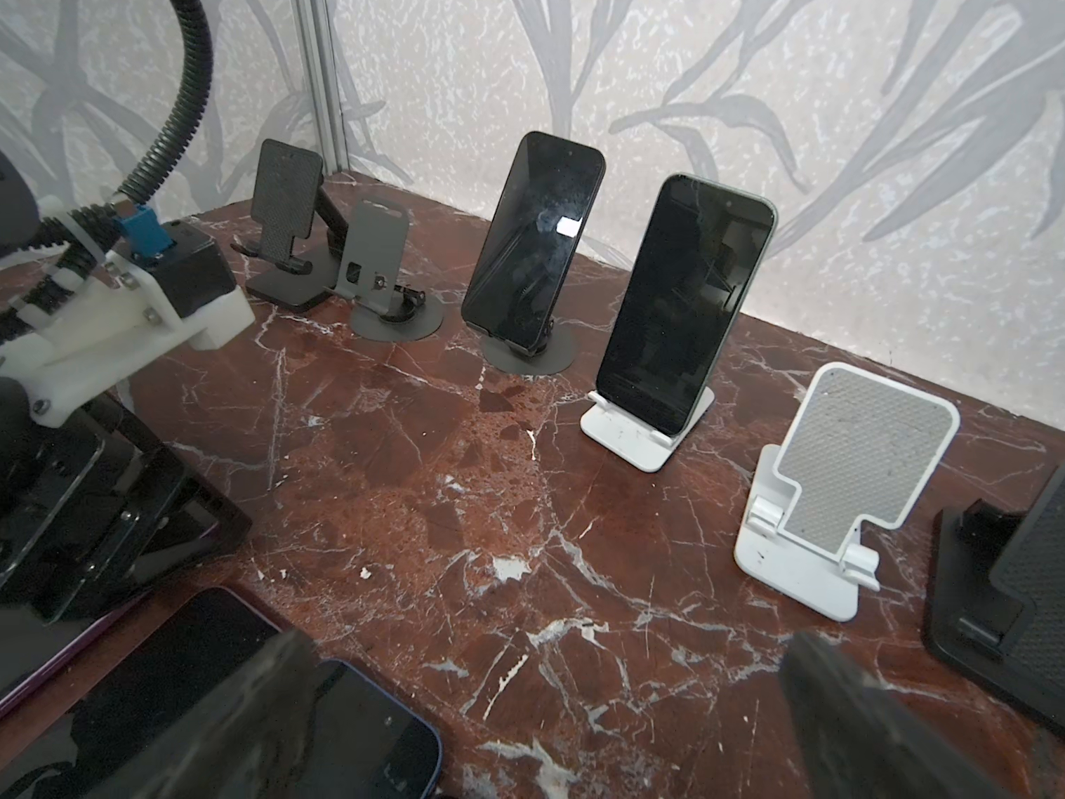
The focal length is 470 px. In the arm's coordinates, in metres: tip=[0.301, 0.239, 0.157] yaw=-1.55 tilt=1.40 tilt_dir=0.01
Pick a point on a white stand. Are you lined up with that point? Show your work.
White stand: pixel (644, 442)
Spot straight below the gripper: below the image
Error right in the image ≈ 0.077 m
Error up in the image ≈ 0.201 m
Image right, in the arm's axes = (cos(yaw), sin(yaw)) = (cos(-1.55), sin(-1.55)) = (0.021, -1.000)
Image up, in the arm's axes = (-sin(yaw), cos(yaw)) = (1.000, 0.021)
Move = error right × image right + error up × image up = 0.077 × (0.021, -1.000) + 0.201 × (1.000, 0.021) = (0.203, -0.073) m
Goal = tip + move = (0.301, 0.239) + (0.203, -0.073) = (0.504, 0.166) m
Length of the move = √(0.203² + (-0.073)²) = 0.216 m
Lined up (within 0.02 m)? 0.216 ≥ 0.02, so no
